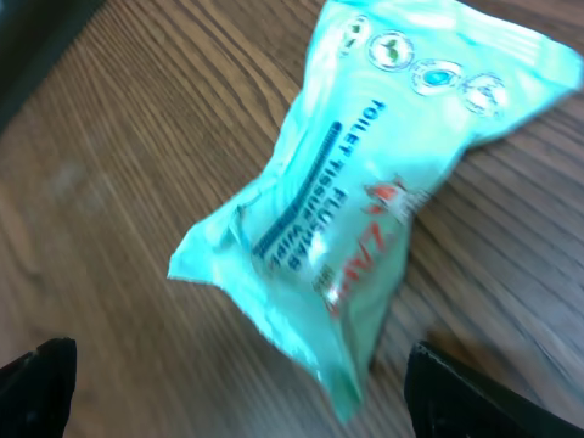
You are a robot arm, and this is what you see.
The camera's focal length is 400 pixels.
the teal packet L/R of the gripper: Right.
Tool tip up/down in camera frame to the teal packet: Up.
fingertip advance needed to reach the teal packet: 0.050m.
